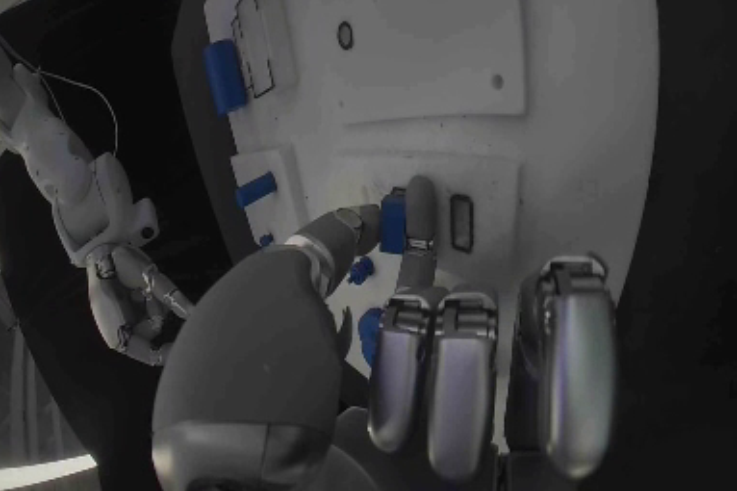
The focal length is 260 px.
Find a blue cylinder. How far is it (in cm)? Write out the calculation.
Pixel: (222, 66)
Edge pixels: (217, 43), (232, 111)
Span in the image = sqrt((232 - 217)^2 + (111 - 43)^2) = 70 px
Actual span: about 5.9 cm
Distance = focal length * actual span / span in the image = 260 * 5.9 / 70 = 21.9 cm
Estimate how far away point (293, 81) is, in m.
0.174
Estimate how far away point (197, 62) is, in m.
0.332
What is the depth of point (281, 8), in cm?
15.2
